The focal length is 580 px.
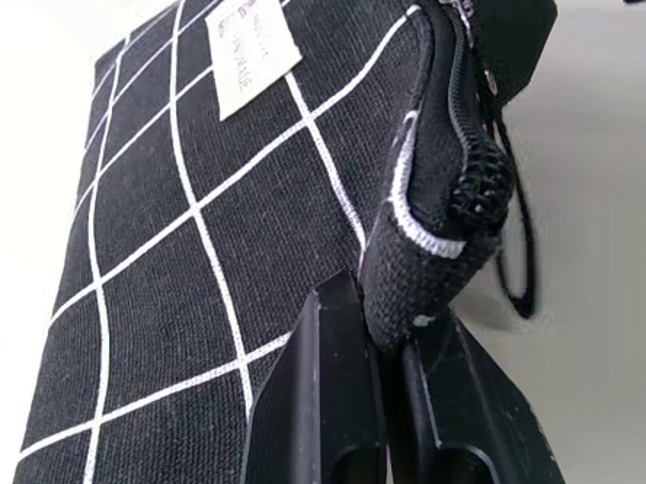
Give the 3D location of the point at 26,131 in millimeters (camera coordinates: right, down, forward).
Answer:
(-130, -49, 251)

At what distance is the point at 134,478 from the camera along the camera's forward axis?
0.12 metres

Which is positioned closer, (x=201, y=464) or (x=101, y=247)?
(x=201, y=464)

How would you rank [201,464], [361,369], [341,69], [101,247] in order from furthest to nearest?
[101,247] > [341,69] > [201,464] > [361,369]

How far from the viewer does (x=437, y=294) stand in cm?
6.8

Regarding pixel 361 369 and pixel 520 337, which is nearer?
pixel 361 369

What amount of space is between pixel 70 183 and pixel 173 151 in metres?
0.06

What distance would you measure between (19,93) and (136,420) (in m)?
0.22

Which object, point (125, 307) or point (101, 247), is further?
point (101, 247)

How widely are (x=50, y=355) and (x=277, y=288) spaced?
0.244 ft

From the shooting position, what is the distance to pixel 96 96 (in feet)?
0.82

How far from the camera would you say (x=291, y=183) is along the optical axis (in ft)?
0.43

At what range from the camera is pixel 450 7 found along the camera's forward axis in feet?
0.36

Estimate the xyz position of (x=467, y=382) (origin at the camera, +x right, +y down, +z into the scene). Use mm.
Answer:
(17, 16, 65)

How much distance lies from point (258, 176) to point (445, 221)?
8.4 cm

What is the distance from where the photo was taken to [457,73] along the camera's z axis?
0.09m

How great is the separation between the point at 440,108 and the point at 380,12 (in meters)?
0.06

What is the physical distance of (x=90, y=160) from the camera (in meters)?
0.22

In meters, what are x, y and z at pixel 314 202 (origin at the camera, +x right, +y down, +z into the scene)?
(-0.002, -0.008, 0.124)

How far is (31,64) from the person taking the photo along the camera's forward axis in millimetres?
308

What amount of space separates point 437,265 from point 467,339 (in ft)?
0.05

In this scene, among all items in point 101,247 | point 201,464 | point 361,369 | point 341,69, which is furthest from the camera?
point 101,247

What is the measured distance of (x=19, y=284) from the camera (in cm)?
17.6
